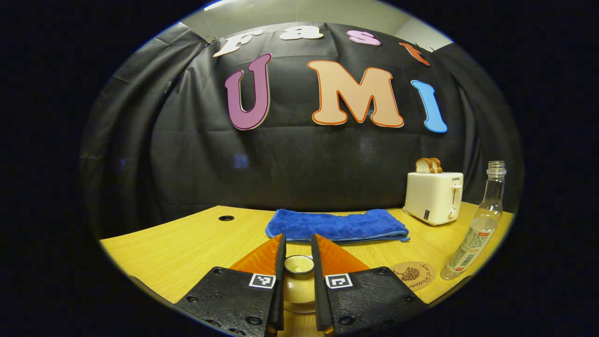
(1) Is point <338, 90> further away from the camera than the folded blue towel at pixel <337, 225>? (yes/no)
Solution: yes
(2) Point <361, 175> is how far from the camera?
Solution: Depth: 45.8 cm.
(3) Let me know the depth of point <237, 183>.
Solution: 53.8 cm.
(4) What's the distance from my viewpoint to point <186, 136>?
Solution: That's 49.9 cm.
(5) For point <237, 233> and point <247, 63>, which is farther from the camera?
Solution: My answer is point <247, 63>.
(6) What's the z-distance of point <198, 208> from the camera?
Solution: Its depth is about 53.3 cm.
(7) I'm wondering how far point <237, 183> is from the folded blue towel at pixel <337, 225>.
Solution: Somewhere around 40.5 cm.
